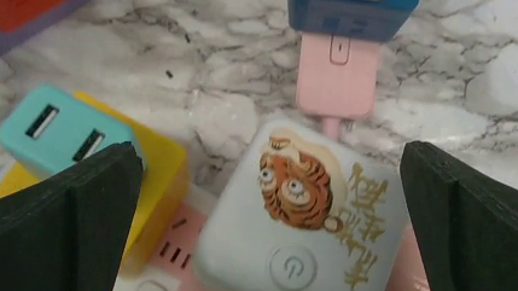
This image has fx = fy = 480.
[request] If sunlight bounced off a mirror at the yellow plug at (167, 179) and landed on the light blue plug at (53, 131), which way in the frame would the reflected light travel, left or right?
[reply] Left
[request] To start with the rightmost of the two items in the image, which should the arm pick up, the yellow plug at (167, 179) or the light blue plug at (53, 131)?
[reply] The yellow plug
